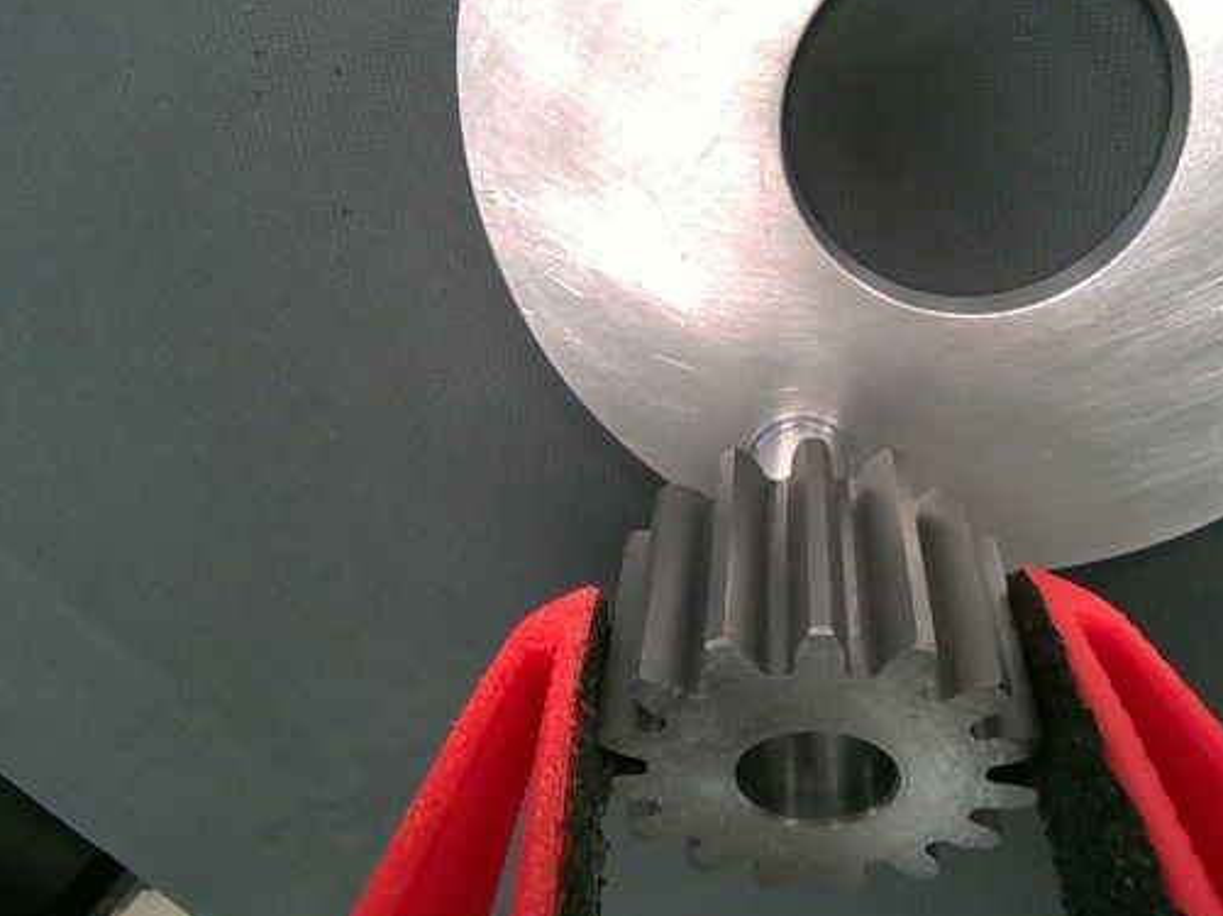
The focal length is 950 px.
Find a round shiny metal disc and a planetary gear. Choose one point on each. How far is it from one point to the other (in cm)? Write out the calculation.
Round shiny metal disc: pixel (1114, 404), depth ~ 13.5 cm
Planetary gear: pixel (814, 702), depth ~ 8.2 cm
Offset in the image plane ~ 5.4 cm
Depth offset = 13.5 - 8.2 = 5.3 cm
Total distance = sqrt(offset in the image plane**2 + depth offset**2) = sqrt(5.4**2 + 5.3**2) = 7.6 cm
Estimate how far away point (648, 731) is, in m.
0.086
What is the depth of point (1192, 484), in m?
0.139
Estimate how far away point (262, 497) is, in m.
0.168
